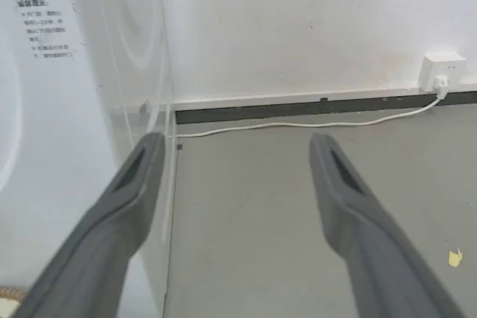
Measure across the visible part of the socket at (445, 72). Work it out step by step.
Real span ≈ 11.2 cm
Opposite edges: (420, 72), (464, 72)
Span in the image = 464 − 420 = 44 px
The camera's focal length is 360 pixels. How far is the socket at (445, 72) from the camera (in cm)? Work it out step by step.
Distance = focal length × real span ÷ span in the image = 360 × 11.2 ÷ 44 = 91.6 cm
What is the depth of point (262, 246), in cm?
65.3
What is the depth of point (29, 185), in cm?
35.2
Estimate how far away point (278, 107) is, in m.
0.949
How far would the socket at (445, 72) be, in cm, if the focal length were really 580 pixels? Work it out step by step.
Distance = focal length × real span ÷ span in the image = 580 × 11.2 ÷ 44 = 147.6 cm
